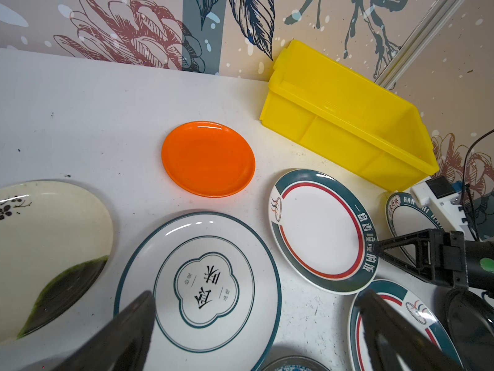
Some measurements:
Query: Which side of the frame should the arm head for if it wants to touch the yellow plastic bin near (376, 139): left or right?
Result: Right.
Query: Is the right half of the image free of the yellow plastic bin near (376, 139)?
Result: No.
